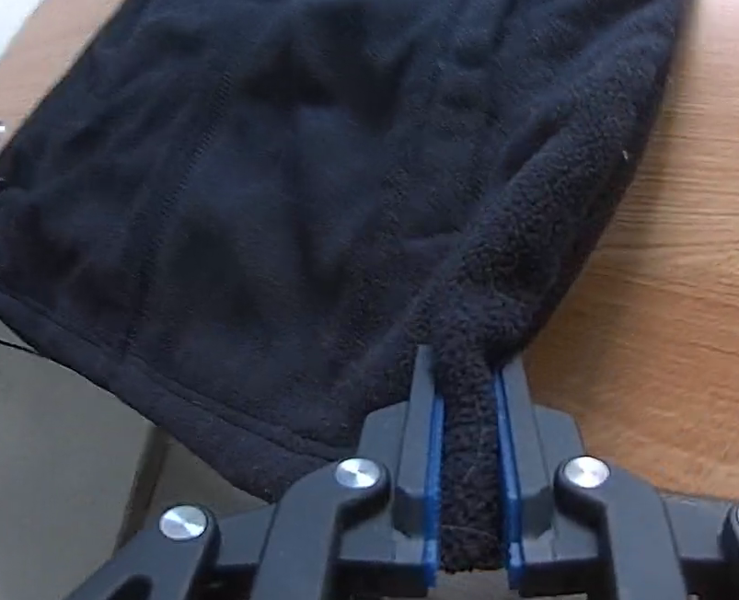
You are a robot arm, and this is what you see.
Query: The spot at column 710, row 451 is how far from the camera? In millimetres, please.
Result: around 145 mm
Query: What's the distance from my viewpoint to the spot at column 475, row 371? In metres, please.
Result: around 0.108 m
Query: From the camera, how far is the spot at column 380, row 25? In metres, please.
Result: around 0.238 m
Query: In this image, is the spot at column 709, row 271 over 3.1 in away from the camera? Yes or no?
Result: yes
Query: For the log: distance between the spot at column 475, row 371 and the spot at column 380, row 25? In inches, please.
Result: around 7.5 in
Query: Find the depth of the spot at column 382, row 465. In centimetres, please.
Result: around 8.4 cm
